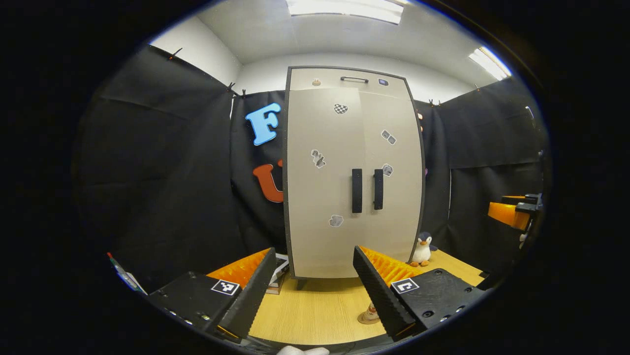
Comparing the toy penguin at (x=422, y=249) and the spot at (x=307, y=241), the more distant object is the toy penguin at (x=422, y=249).
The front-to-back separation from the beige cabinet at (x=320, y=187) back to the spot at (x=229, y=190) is 46.5 centimetres.
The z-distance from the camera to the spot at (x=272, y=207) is 103.9 centimetres.
